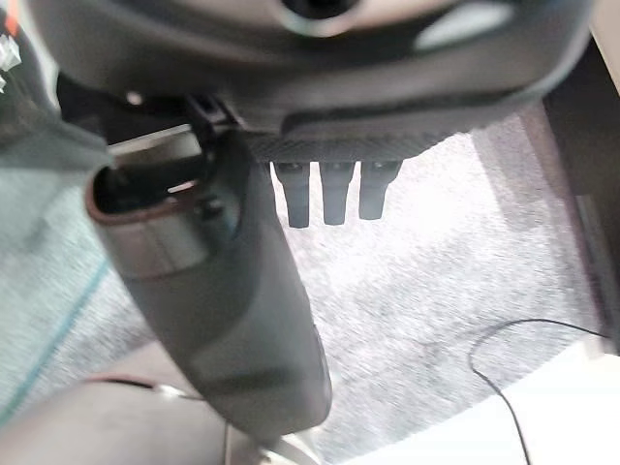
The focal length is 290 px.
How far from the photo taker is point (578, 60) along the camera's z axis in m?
0.53

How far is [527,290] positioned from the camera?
63.3 centimetres

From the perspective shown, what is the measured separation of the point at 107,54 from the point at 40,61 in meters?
0.29

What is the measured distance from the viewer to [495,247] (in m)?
0.63

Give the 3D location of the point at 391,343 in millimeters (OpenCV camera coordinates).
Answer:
(172, 205, 604)

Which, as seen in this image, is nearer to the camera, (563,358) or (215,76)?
(215,76)

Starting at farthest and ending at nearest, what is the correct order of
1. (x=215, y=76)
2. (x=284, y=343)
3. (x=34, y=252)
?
(x=34, y=252), (x=284, y=343), (x=215, y=76)

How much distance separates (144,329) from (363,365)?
0.43m

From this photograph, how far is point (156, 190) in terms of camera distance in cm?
6.2

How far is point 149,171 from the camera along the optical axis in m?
0.06

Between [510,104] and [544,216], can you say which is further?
[544,216]

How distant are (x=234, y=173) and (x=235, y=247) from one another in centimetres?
1.6

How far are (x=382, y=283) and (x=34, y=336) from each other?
0.67 m

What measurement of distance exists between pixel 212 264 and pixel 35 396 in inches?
28.53

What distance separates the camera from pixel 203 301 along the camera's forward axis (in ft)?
0.22

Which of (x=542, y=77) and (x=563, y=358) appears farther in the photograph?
(x=563, y=358)

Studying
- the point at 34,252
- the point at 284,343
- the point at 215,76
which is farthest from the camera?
the point at 34,252

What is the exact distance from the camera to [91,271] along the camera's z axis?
21.96 inches

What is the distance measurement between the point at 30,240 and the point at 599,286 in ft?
3.88

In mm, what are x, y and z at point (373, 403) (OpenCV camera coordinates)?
(133, 324, 596)

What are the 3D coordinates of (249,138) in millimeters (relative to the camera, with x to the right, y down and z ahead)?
(-13, -24, 66)

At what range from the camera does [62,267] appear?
55.3 cm

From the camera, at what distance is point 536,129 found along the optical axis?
0.65 m
